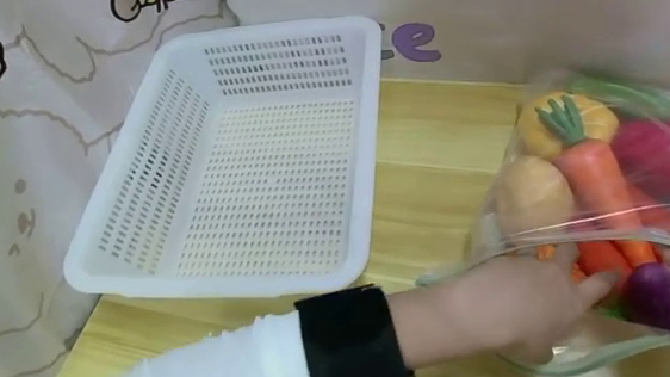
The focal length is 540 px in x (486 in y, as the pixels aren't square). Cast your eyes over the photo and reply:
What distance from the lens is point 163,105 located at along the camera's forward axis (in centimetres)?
61.5

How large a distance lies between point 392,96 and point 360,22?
12.2 cm

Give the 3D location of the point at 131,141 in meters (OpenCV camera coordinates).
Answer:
(-0.209, -0.054, 0.562)

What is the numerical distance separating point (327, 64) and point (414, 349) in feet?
1.356

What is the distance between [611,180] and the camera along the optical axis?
17.90 inches

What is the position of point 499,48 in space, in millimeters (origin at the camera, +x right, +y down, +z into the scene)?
(175, -165, 562)

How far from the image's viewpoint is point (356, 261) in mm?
432

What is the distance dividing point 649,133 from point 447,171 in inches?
7.79

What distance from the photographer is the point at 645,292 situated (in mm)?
381

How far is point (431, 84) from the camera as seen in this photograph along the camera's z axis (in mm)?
650

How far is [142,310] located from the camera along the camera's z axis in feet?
1.858

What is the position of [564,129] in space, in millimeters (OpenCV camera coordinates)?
(207, -59, 484)

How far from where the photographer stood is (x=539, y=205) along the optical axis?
452mm

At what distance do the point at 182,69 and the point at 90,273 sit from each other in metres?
0.282

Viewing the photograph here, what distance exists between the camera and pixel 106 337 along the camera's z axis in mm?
559

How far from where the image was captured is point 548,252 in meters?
0.391

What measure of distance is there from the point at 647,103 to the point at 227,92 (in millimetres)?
471
